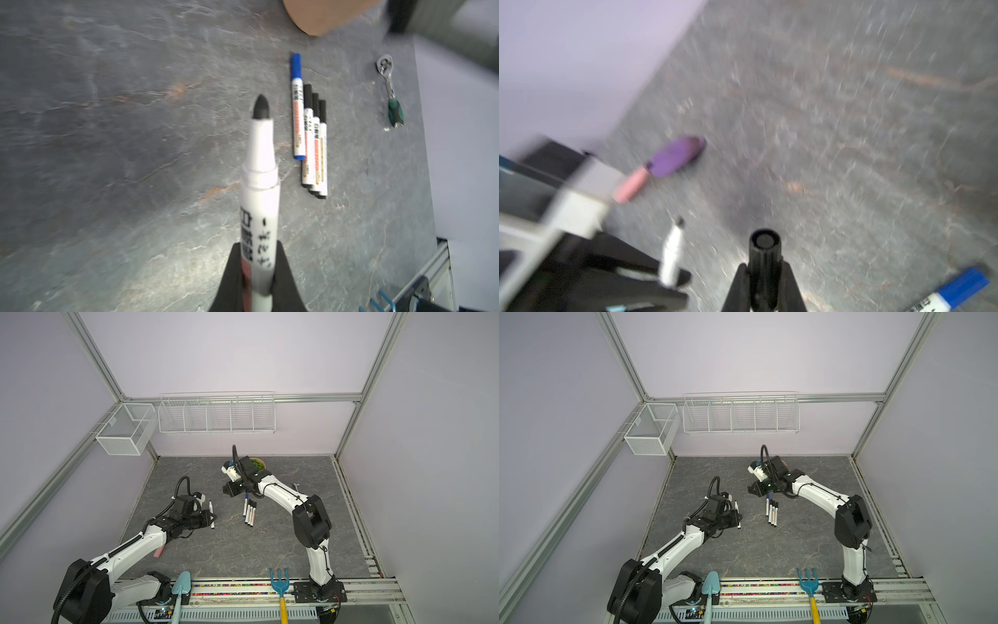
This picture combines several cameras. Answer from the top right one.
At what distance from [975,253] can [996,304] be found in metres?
0.034

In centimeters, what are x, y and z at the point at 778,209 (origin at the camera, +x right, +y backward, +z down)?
(3.9, -25.5, 6.3)

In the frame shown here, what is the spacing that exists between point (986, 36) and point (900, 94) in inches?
3.47

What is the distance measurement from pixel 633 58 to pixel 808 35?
1.260 feet

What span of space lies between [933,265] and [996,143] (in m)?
0.116

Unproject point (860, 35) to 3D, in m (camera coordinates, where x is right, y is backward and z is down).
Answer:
(0.145, -0.255, -0.145)

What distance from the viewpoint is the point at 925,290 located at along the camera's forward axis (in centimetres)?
16.8

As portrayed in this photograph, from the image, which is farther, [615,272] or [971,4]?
[971,4]

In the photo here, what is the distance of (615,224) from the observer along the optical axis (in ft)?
1.380

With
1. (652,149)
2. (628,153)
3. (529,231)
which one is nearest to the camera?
(529,231)

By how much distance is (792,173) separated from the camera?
0.845 feet

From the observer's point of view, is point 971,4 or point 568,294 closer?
point 568,294

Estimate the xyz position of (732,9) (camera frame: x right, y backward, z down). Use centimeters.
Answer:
(-2.8, -40.2, -26.8)

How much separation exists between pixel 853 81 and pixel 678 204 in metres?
0.311

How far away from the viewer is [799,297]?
0.069 meters

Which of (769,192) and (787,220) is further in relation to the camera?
(769,192)

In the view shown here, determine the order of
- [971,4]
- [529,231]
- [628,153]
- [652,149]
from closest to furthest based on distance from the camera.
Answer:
[529,231], [971,4], [652,149], [628,153]

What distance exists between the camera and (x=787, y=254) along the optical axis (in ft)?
0.773

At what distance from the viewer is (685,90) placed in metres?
0.415

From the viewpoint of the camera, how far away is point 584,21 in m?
0.400

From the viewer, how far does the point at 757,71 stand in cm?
32.9

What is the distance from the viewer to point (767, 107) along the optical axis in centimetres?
30.2

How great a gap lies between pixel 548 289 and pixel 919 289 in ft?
0.916
